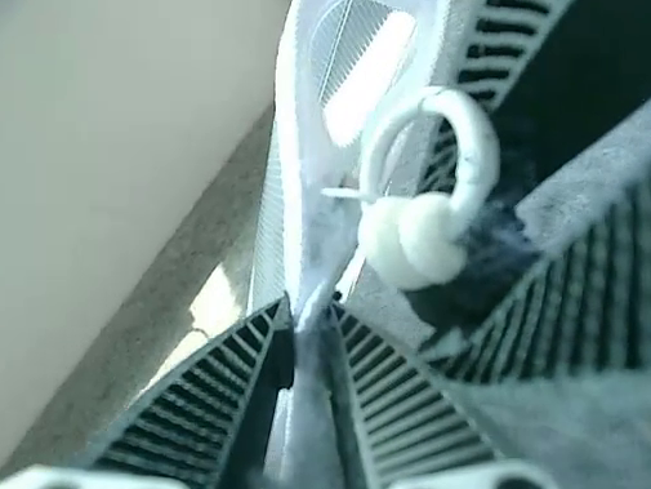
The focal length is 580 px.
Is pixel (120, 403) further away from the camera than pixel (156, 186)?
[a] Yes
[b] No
[b]

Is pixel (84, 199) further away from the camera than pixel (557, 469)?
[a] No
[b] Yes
[b]

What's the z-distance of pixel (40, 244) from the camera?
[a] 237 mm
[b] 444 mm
[b]

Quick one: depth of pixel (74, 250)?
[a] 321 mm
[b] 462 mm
[b]

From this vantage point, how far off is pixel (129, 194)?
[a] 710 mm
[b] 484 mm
[b]

